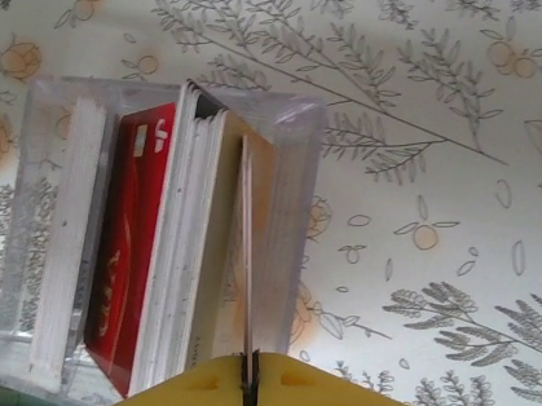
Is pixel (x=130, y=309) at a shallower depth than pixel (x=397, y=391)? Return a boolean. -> true
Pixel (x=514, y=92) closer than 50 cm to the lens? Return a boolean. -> true
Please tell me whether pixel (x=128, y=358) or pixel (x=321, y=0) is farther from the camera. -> pixel (x=321, y=0)
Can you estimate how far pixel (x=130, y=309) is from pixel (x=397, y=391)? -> 11.3 cm
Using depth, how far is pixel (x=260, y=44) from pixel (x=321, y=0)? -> 3.0 cm
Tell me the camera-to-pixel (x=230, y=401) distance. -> 7.3 cm
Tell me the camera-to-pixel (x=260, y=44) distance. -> 20.6 cm
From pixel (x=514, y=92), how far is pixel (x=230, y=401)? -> 17.5 cm
